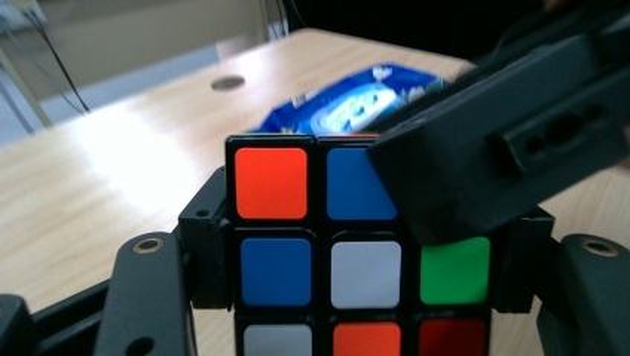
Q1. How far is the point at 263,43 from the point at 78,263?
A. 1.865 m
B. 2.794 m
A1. A. 1.865 m

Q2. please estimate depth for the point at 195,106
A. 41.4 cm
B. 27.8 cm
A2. A. 41.4 cm

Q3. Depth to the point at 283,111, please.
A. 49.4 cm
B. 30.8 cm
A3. B. 30.8 cm

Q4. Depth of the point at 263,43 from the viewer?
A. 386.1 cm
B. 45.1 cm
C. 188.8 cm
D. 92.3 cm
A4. C. 188.8 cm

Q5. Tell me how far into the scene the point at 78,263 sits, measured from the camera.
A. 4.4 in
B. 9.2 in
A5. B. 9.2 in

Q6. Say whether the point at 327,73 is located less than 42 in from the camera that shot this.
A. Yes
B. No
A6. A. Yes

